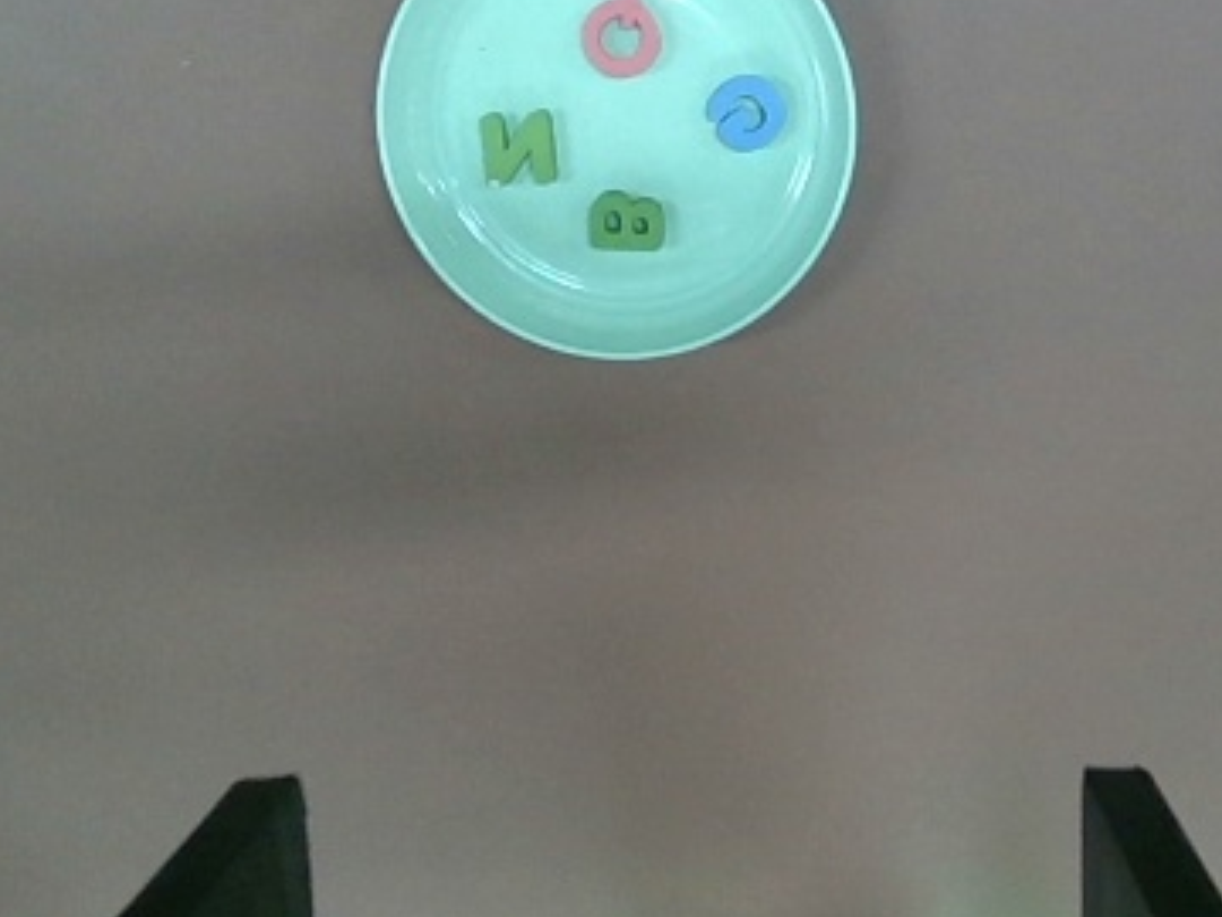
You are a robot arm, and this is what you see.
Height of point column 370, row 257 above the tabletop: 0 mm
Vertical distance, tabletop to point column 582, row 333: 19 mm
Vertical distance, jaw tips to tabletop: 424 mm
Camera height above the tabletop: 567 mm
